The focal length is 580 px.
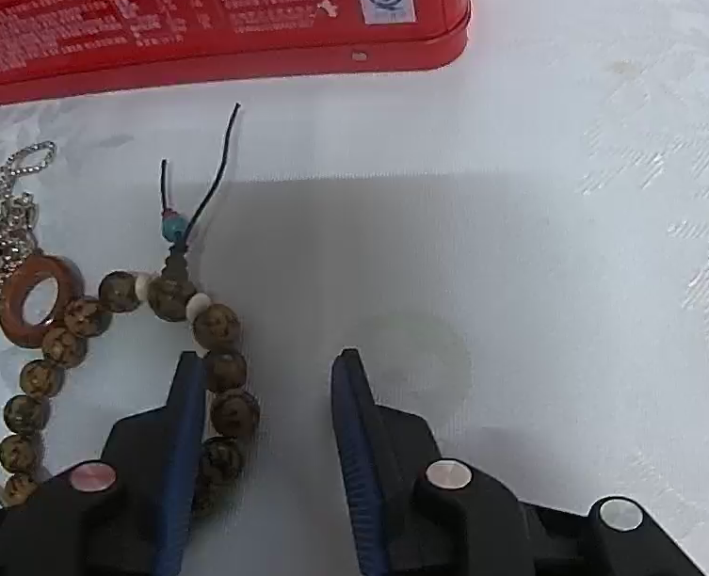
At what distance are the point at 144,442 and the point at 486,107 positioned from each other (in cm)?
12.7

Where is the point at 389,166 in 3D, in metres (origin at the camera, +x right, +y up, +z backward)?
(0.010, 0.033, -0.156)

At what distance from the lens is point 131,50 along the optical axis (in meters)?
0.169

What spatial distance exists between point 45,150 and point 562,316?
0.583ft

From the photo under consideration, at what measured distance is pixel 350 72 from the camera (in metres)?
0.172

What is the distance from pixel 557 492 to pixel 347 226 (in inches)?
3.32

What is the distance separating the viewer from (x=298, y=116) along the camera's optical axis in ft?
0.554

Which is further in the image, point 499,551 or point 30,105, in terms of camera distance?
point 30,105

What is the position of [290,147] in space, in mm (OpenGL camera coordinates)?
(-18, 41, -164)

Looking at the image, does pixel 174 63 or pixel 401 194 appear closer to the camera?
pixel 401 194

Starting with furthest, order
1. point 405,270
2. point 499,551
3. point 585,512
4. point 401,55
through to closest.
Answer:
point 401,55 → point 405,270 → point 585,512 → point 499,551

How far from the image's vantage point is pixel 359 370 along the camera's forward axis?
11.5 cm

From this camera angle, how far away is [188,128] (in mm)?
174

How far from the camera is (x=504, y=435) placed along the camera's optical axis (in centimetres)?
12.2

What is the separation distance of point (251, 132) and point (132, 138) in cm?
4.3

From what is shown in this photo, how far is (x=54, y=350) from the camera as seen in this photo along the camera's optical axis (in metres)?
0.141

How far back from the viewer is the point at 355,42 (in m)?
0.161

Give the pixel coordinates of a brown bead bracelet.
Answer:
(42, 378)
